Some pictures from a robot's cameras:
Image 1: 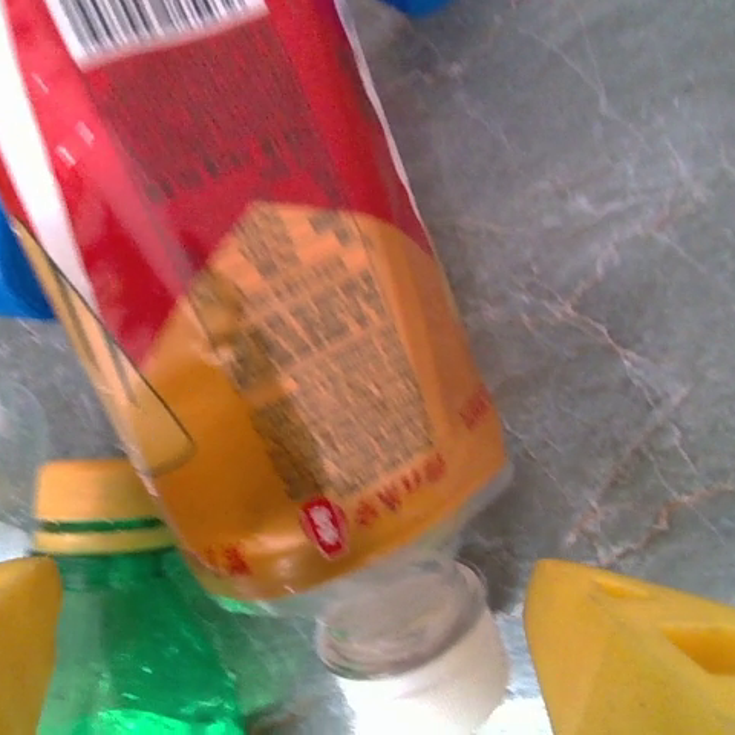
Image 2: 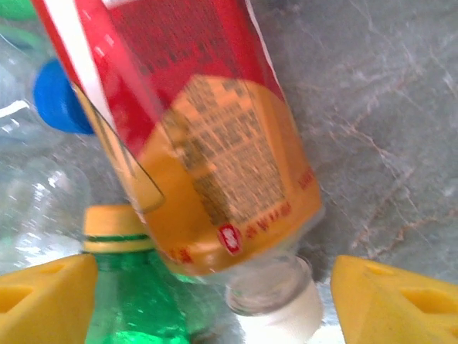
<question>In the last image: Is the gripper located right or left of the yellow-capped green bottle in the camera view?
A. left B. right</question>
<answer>B.</answer>
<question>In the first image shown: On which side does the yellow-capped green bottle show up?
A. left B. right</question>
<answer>A.</answer>
